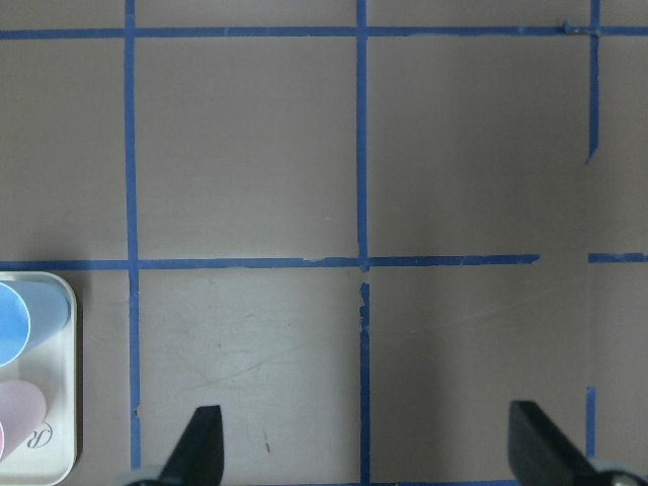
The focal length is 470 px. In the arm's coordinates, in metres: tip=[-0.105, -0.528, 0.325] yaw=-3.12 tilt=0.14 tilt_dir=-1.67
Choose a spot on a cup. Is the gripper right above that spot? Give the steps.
Cup: at (34, 308)
Going straight down, the gripper lands at: (336, 308)
Gap right in the image ≈ -0.269 m
Gap up in the image ≈ 0.015 m
Image right, in the arm's axes = (cos(yaw), sin(yaw)) = (cos(-3.12), sin(-3.12)) = (-1.000, -0.022)
Image up, in the arm's axes = (-sin(yaw), cos(yaw)) = (0.022, -1.000)
Move = gap right × image right + gap up × image up = -0.269 × (-1.000, -0.022) + 0.015 × (0.022, -1.000) = (0.269, -0.009) m
New position = tip + move = (-0.105, -0.528) + (0.269, -0.009) = (0.164, -0.537) m
Length of the move = √(0.269² + (-0.009)²) = 0.269 m
Lined up (within 0.02 m)? 0.269 ≥ 0.02, so no
